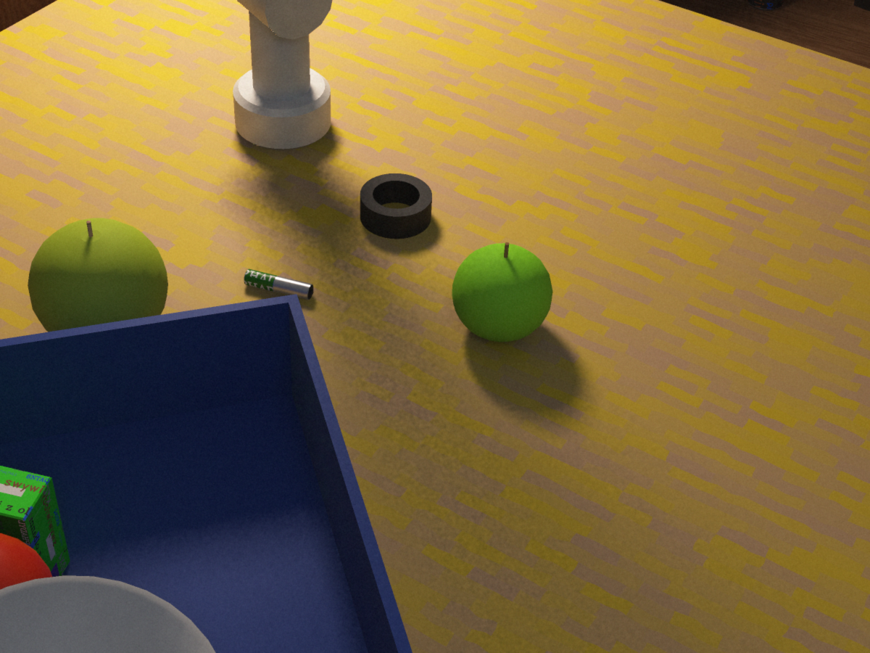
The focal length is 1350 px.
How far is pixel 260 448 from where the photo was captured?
762 mm

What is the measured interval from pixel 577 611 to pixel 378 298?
10.34 inches

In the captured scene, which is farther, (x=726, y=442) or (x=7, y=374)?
(x=726, y=442)

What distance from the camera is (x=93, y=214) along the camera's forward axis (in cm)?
91.9

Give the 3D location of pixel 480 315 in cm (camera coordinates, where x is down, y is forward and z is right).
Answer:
(-0.7, 80.9, 2.7)

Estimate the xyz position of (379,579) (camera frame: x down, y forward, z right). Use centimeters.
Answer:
(11.4, 61.0, -2.5)

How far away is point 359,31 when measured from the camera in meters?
1.114

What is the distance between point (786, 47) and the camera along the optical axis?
44.25 inches

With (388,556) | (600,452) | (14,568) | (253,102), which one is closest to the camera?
(14,568)

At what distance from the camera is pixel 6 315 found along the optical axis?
83.9 centimetres

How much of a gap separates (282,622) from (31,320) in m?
0.281

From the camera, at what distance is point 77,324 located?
0.776 m

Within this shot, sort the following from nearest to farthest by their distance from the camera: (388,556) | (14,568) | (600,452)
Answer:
(14,568) < (388,556) < (600,452)

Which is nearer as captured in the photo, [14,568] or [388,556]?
[14,568]

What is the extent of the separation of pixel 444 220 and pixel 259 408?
0.714ft

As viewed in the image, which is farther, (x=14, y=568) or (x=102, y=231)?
(x=102, y=231)

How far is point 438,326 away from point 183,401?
170mm

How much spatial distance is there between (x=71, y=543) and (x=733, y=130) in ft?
1.928

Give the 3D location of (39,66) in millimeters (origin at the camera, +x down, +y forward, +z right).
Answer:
(-202, 1054, -308)

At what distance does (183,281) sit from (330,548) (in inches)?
9.46

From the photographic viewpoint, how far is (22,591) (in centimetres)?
59.4

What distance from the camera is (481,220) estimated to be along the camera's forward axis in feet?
3.058

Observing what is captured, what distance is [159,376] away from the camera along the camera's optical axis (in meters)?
0.756
